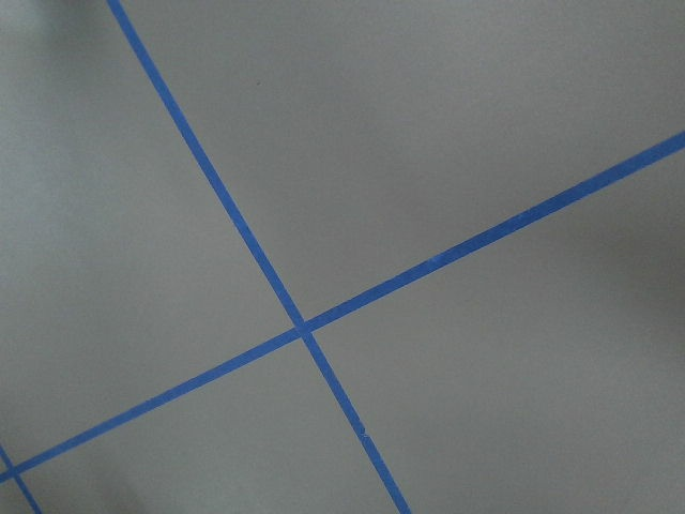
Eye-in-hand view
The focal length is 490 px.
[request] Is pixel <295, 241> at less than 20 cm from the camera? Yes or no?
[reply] No
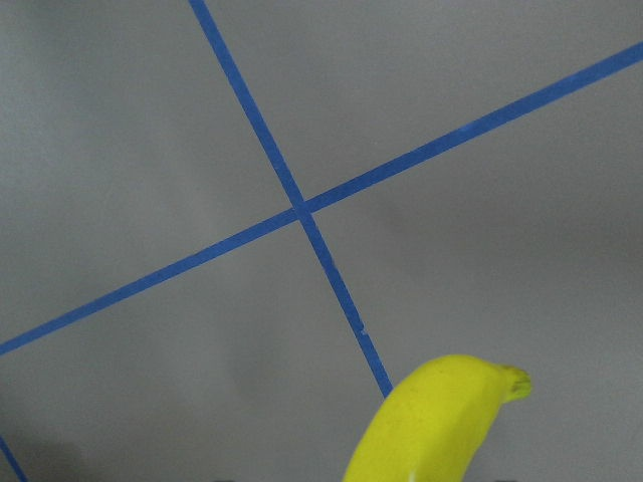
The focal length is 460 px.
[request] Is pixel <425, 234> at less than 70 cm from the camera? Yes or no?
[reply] Yes
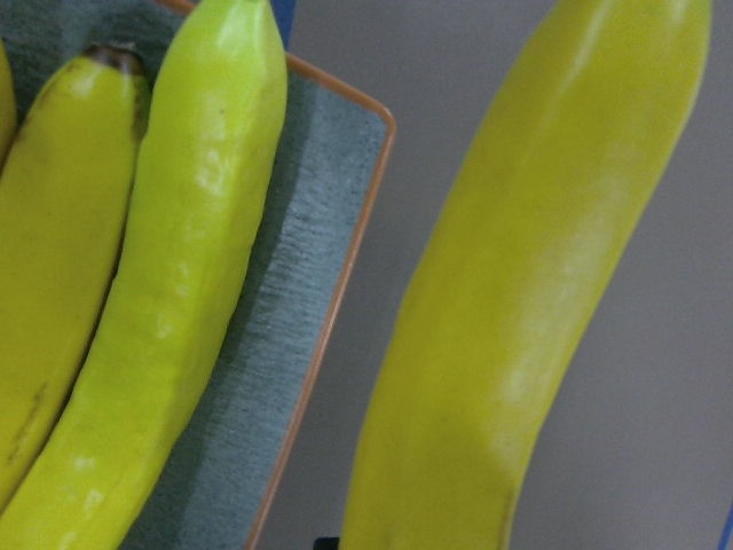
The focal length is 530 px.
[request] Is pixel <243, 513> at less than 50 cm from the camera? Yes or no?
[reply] Yes
